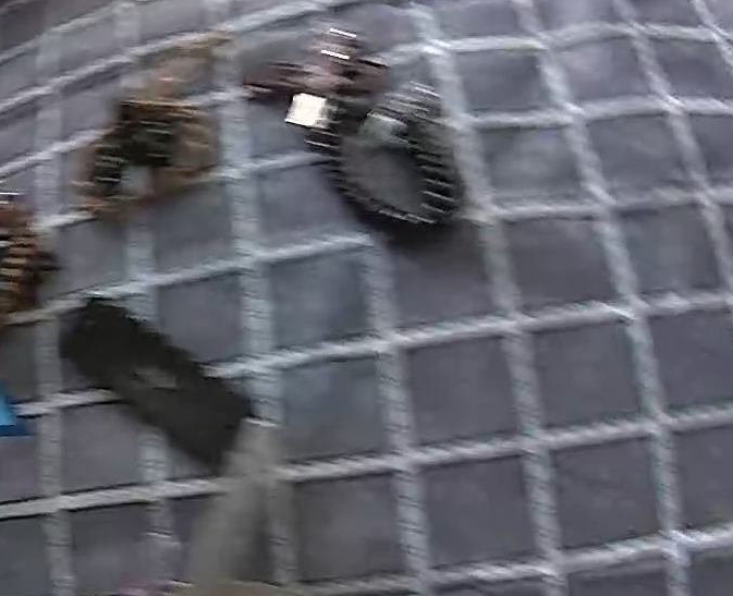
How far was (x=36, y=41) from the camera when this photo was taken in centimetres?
30.3

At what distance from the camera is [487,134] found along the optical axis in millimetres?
248

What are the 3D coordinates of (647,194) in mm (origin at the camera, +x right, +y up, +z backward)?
(104, 43, -234)

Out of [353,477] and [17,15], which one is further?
[17,15]

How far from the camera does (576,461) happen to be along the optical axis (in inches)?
8.16

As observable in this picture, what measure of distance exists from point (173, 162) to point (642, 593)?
0.762 feet

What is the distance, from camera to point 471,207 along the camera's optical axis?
0.239 meters

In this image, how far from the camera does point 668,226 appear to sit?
0.229 metres

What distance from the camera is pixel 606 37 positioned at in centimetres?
25.9

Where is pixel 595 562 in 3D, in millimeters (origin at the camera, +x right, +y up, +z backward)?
(76, -81, -196)

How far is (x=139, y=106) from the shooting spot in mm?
266

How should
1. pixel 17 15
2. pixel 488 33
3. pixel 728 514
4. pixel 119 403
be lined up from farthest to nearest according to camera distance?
pixel 17 15 > pixel 488 33 > pixel 119 403 > pixel 728 514

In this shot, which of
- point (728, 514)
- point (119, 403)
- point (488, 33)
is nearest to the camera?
point (728, 514)

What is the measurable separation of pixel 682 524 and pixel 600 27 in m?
0.198

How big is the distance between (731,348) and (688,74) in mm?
117

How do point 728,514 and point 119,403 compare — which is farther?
point 119,403

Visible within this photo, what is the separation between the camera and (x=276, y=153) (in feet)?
0.845

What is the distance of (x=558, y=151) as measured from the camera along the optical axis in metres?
0.243

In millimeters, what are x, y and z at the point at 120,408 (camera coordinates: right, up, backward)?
(-90, -38, -231)

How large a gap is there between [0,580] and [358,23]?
273 millimetres

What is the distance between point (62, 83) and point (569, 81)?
224mm

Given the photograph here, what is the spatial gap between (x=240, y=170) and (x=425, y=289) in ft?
0.284

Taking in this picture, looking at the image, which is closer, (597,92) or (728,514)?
(728,514)
